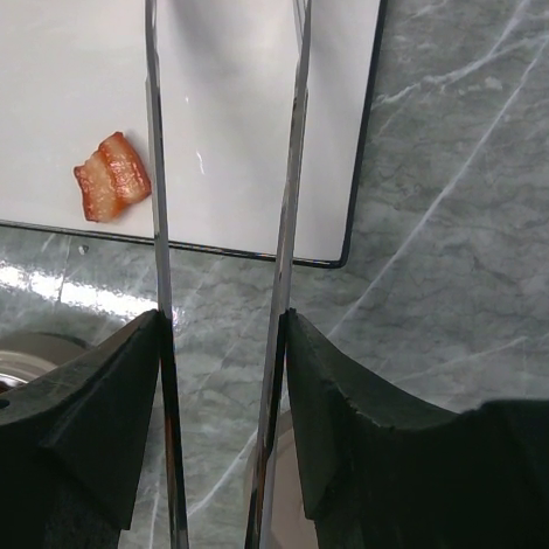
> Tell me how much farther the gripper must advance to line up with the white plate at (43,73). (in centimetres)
13.8
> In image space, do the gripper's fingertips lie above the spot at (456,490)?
yes
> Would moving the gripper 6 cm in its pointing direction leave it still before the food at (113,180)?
yes
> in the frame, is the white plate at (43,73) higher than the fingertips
yes
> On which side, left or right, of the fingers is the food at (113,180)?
left
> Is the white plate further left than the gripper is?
yes
